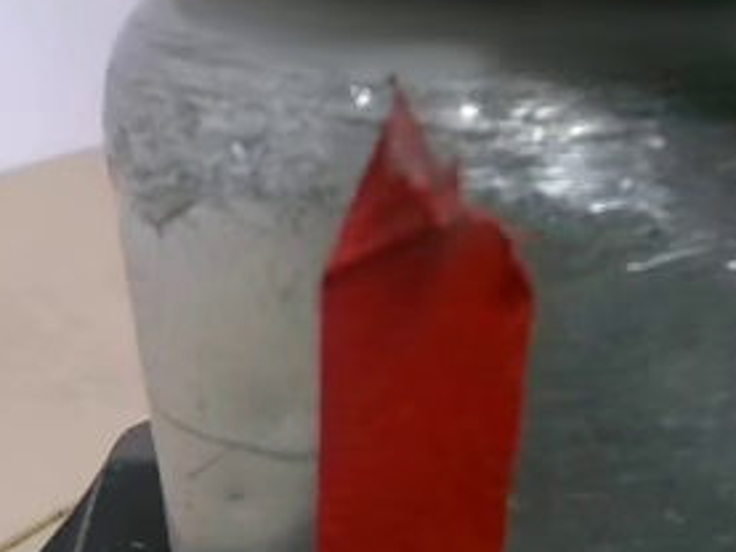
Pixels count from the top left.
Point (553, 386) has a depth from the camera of 5.3 cm.
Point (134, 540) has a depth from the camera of 6.8 cm.
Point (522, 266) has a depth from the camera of 5.2 cm.
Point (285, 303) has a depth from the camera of 5.5 cm.
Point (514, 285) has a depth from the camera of 5.2 cm.
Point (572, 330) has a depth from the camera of 5.3 cm.
